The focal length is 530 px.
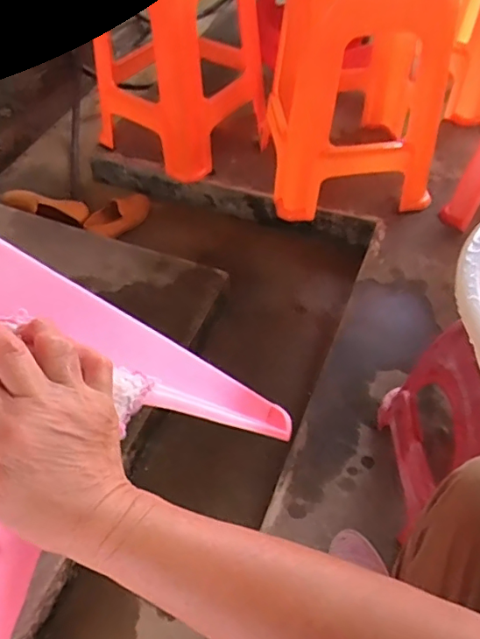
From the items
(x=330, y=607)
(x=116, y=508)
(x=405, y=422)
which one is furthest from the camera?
(x=405, y=422)

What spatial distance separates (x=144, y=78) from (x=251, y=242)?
1023 mm

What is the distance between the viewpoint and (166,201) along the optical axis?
1.639m

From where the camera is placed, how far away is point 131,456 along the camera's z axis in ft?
3.273

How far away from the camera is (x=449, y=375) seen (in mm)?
762

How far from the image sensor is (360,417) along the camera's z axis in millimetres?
1019

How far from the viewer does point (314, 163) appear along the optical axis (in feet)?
4.552

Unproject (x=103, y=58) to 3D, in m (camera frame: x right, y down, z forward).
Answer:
(-0.379, -0.716, 1.541)

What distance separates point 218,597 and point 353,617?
73 millimetres

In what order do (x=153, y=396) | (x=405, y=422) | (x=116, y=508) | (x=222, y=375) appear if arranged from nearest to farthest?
(x=116, y=508) < (x=153, y=396) < (x=222, y=375) < (x=405, y=422)

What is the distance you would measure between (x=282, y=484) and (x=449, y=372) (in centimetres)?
34.9

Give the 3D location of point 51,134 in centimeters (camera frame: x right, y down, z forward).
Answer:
(-63.5, -61.6, 183.2)

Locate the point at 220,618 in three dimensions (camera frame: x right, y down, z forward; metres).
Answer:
(-0.011, 0.167, 0.281)

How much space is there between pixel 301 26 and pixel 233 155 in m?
0.423

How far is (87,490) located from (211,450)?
2.538 feet

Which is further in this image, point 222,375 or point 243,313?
point 243,313

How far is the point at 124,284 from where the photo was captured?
1235 mm

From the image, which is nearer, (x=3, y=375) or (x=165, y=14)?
(x=3, y=375)

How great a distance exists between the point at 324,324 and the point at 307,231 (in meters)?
0.276

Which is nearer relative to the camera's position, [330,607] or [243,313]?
[330,607]

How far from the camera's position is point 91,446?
31.6cm

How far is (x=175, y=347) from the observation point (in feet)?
1.745

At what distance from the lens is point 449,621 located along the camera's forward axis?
27.1 centimetres
